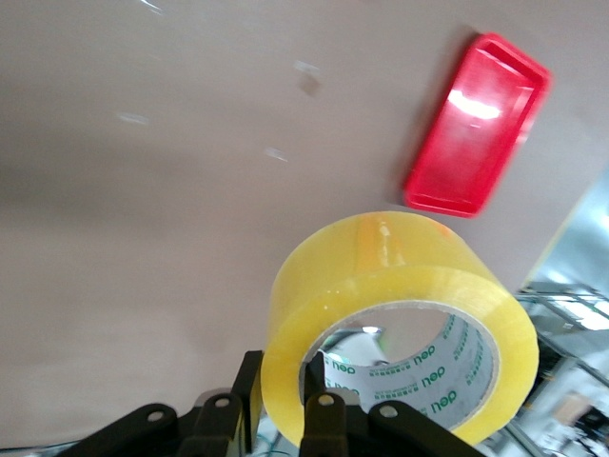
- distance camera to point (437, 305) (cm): 12.6
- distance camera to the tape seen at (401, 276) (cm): 12.1
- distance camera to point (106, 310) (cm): 57.4
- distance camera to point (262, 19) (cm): 47.4
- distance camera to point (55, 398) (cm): 61.0
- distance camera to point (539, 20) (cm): 70.7
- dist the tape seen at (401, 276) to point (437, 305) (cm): 1.8
